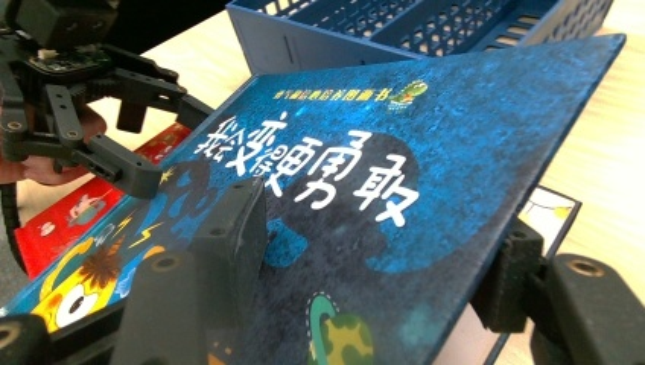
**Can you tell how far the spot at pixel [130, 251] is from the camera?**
The range from the camera to the spot at pixel [130, 251] is 6.4 in.

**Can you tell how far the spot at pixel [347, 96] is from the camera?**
The range from the camera to the spot at pixel [347, 96] is 6.8 in.

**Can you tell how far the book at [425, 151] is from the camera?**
The range from the camera to the book at [425, 151] is 3.7 in.

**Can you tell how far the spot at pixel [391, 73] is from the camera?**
The range from the camera to the spot at pixel [391, 73] is 6.6 in.

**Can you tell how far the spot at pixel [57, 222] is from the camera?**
The range from the camera to the spot at pixel [57, 222] is 9.3 in.

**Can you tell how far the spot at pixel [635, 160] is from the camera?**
The range from the camera to the spot at pixel [635, 160] is 8.7 in.

